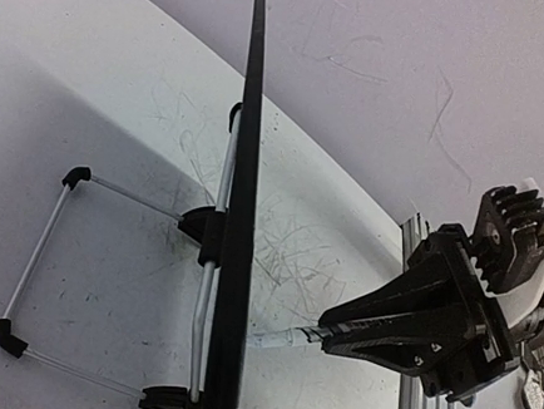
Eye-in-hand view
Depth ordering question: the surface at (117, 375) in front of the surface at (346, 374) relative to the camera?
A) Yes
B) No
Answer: A) Yes
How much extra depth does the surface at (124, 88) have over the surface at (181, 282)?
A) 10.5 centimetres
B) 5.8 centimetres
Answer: A) 10.5 centimetres
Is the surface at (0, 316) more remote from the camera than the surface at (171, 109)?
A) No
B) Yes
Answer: A) No
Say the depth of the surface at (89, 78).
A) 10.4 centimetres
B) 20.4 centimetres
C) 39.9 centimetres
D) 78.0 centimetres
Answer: C) 39.9 centimetres
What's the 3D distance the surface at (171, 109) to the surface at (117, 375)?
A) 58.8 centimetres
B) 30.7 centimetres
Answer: B) 30.7 centimetres
